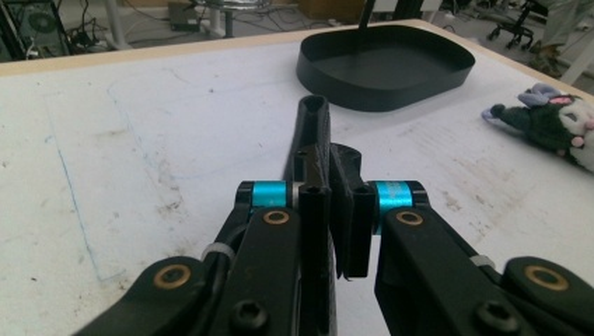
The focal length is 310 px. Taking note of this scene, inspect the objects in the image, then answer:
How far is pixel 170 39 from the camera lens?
1.85m

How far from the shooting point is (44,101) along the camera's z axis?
0.28 m

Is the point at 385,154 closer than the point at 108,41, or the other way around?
the point at 385,154

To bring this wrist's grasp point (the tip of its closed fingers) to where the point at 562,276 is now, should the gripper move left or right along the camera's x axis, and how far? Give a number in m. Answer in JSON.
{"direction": "right", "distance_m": 0.039}

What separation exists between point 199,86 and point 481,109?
13.98 inches

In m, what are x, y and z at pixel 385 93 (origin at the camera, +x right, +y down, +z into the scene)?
(0.097, -0.082, 0.332)

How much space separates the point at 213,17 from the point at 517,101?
1917mm

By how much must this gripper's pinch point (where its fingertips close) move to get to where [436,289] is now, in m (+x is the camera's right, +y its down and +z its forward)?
(0.014, 0.013, -0.062)

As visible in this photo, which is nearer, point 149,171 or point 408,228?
point 408,228

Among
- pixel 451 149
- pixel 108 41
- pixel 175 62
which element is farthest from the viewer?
pixel 108 41

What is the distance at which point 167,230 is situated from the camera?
201 mm

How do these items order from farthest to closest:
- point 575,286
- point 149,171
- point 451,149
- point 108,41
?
1. point 108,41
2. point 451,149
3. point 149,171
4. point 575,286

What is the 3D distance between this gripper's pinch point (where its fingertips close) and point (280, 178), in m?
0.14

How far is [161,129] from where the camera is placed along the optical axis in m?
0.27

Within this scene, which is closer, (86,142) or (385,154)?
(86,142)

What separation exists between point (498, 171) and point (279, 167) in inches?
8.68

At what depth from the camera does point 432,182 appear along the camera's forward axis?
27.5 centimetres

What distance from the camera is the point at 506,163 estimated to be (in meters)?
0.32

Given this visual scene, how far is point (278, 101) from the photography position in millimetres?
335

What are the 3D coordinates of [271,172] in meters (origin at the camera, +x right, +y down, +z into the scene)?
(-0.022, 0.004, 0.253)

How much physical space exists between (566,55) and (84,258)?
3568 millimetres

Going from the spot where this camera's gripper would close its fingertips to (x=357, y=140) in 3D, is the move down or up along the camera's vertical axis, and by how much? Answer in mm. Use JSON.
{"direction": "up", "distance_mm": 35}

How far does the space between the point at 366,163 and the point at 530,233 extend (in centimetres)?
14.5

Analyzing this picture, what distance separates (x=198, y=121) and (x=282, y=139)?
8.2 cm

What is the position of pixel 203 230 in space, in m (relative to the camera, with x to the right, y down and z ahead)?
(-0.063, 0.042, 0.205)

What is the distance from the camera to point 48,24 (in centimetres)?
122.2

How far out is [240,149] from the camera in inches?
10.57
